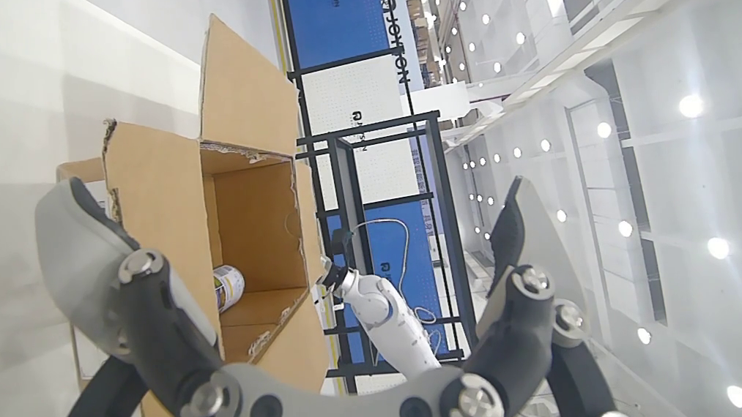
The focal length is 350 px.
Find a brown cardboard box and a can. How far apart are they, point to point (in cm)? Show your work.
Brown cardboard box: at (228, 196), depth ≈ 62.6 cm
Can: at (228, 279), depth ≈ 50.5 cm
Gap across the image ≈ 11.7 cm
Depth gap = 62.6 − 50.5 = 12.1 cm
Straight-line distance = √(gap across the image² + depth gap²) = √(11.7² + 12.1²) = 16.8 cm
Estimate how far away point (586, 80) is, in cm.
448.4
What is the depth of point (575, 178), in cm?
486.4
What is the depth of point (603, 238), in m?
4.589
